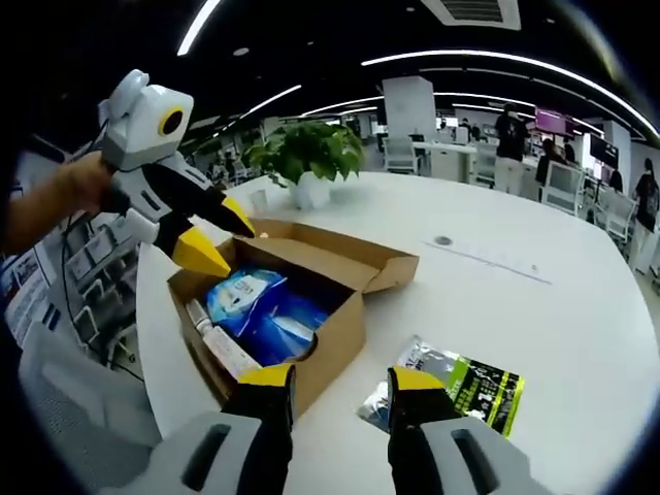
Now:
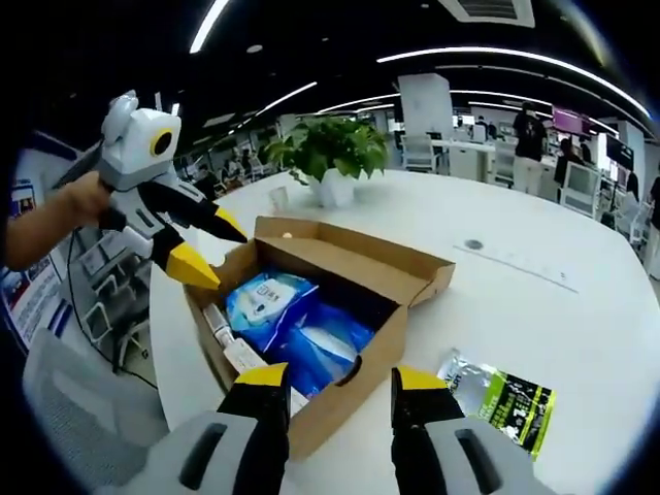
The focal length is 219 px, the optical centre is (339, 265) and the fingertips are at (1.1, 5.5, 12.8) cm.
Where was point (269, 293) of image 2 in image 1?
[245, 287]
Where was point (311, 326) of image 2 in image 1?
[282, 315]
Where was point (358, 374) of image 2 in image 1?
[316, 352]
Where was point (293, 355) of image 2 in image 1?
[263, 338]
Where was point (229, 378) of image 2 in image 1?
[207, 362]
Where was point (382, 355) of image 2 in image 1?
[341, 337]
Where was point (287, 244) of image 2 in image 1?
[262, 243]
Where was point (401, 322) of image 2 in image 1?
[357, 307]
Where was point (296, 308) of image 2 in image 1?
[266, 297]
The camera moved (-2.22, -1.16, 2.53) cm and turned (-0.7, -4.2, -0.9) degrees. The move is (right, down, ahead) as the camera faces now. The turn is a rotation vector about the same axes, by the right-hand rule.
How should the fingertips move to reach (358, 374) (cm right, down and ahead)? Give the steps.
Match in image 1: (316, 352)
Lens distortion: too large to triangulate
Estimated depth ≈ 15.3 cm
Right of the camera ≈ 1.4 cm
Down from the camera ≈ 8.4 cm
Offset = (right, down, depth) - fingertips = (1.4, 8.4, 15.3) - (1.1, 5.5, 12.8) = (0.3, 2.9, 2.5) cm
Is that point where the fingertips would close? no
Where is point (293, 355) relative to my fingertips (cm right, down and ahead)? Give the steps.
Match in image 1: (263, 338)
Lens distortion: small
With the camera's turn undone = (263, 338) rotated by (0.7, 4.2, 0.9) degrees = (280, 332)
Disparity in y = 332 - 355 = -23 px
Pixels from centre = 332 - 265 = 67 px
Depth = (focal length * move down - pixels from centre * move ahead) / disparity = (219 * (-1.16) - 67 * 2.53) / (-23) = (-254.04 - 169.51) / (-23) = -423.55 / (-23) = 18.4 cm
Right of the camera ≈ -4.2 cm
Down from the camera ≈ 8.2 cm
Offset = (right, down, depth) - fingertips = (-4.2, 8.2, 18.4) - (1.1, 5.5, 12.8) = (-5.3, 2.7, 5.6) cm
Is that point where the fingertips would close? no
